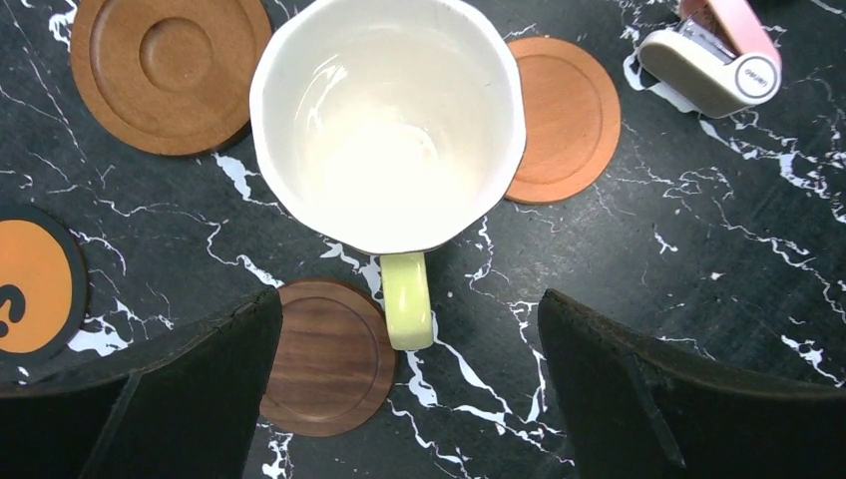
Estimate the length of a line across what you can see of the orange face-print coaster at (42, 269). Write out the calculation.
True span ≈ 8.4 cm
Edges: (43, 213), (43, 359)
Span in the image = 359 − 213 = 146 px
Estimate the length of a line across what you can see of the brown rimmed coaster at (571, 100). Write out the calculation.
True span ≈ 8.5 cm
Edges: (562, 199), (565, 42)
Span in the image = √((565 − 562)² + (199 − 42)²) = 157 px
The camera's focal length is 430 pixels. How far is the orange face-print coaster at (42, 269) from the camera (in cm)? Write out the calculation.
Distance = focal length × true span / span in the image = 430 × 8.4 / 146 = 24.7 cm
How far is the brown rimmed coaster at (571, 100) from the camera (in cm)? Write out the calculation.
Distance = focal length × true span / span in the image = 430 × 8.5 / 157 = 23.3 cm
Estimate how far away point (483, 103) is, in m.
0.13
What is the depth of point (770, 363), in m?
0.24
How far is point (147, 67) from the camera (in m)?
0.23
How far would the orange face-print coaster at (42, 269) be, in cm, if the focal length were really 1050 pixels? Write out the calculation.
Distance = focal length × true span / span in the image = 1050 × 8.4 / 146 = 60.4 cm
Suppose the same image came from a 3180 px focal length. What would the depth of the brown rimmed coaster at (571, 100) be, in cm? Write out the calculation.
Distance = focal length × true span / span in the image = 3180 × 8.5 / 157 = 172.2 cm
